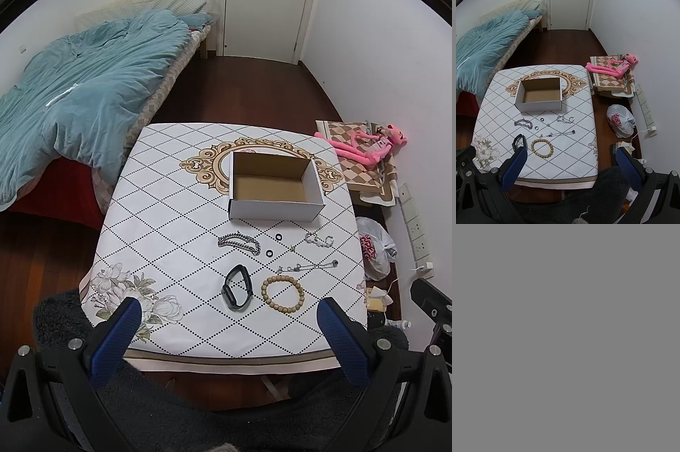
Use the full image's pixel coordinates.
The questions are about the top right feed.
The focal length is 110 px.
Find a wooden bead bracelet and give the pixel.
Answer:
[542, 148]

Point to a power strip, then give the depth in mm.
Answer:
(645, 110), 668 mm

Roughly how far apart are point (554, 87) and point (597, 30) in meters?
1.840

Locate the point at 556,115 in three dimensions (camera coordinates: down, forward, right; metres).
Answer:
(0.013, 0.424, -0.046)

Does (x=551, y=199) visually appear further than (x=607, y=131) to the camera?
No

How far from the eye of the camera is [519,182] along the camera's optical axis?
30.3 centimetres

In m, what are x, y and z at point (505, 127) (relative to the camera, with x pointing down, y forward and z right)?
(0.064, 0.388, -0.265)

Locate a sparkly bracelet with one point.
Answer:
(565, 119)

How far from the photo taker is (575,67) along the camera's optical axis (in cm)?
56.5

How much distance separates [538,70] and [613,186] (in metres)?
0.643

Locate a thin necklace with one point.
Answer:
(557, 134)

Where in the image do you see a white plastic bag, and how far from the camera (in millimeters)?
[621, 121], 707 millimeters

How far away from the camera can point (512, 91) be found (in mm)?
474

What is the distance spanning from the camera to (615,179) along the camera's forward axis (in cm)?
30.0

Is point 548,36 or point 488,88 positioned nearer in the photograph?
point 488,88

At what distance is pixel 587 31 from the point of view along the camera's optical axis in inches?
75.35

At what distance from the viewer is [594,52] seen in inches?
56.30

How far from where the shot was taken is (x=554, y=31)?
1812 mm

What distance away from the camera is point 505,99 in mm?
452

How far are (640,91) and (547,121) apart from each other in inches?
30.40

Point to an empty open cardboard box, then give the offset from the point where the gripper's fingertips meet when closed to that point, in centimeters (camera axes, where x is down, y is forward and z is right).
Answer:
(539,96), offset (-11.1, 33.3, -13.2)

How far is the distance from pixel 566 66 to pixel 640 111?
685mm

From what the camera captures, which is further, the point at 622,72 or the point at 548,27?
the point at 548,27
